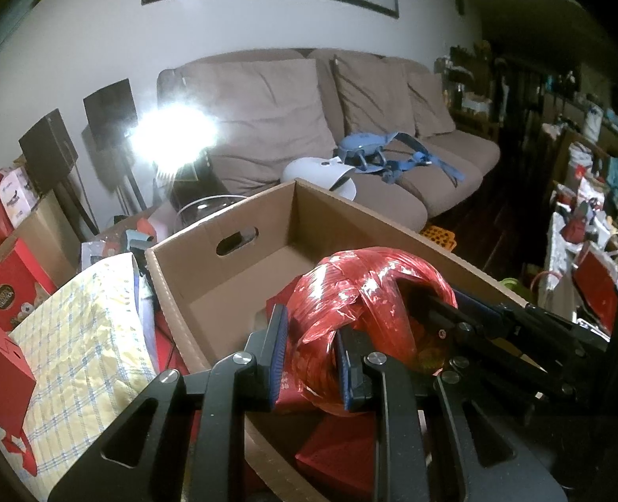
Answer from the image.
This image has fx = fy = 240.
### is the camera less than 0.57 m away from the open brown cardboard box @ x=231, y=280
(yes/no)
Yes.

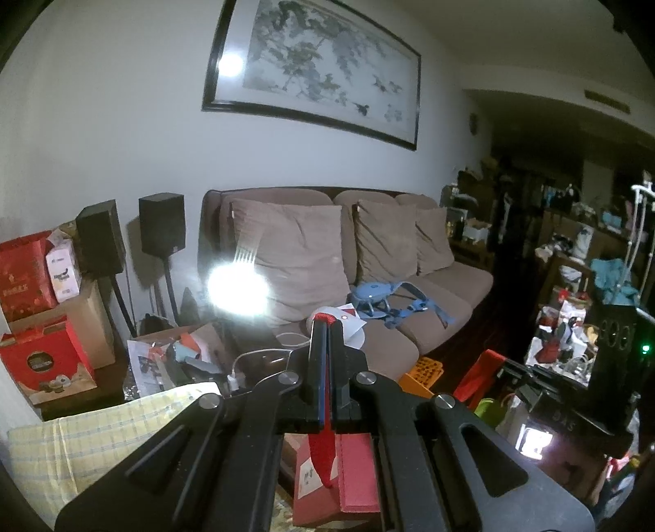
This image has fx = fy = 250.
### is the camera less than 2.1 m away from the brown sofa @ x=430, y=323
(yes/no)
Yes.

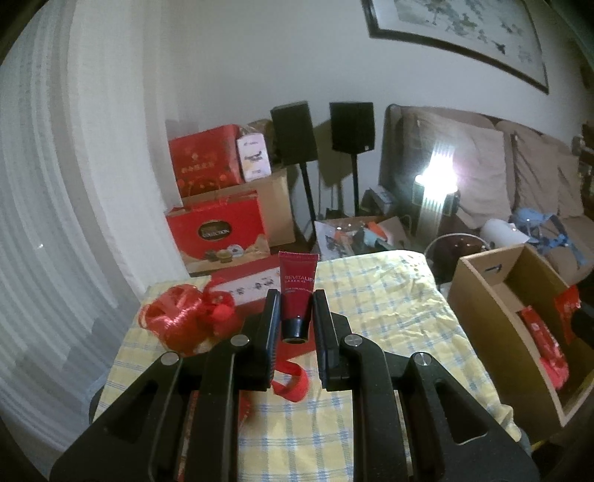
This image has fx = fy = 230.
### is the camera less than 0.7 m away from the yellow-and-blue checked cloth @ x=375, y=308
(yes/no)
Yes.

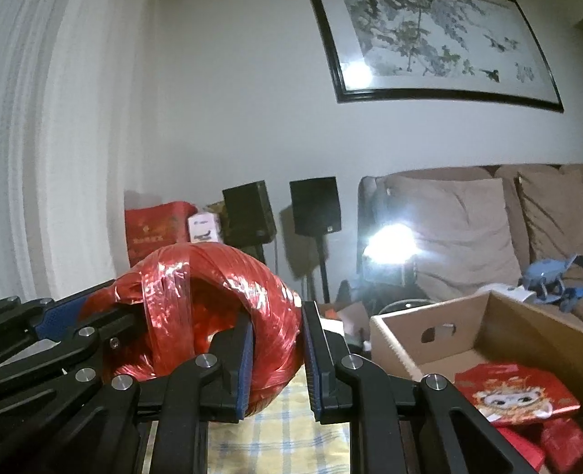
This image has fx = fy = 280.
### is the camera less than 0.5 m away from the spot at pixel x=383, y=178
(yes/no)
No.

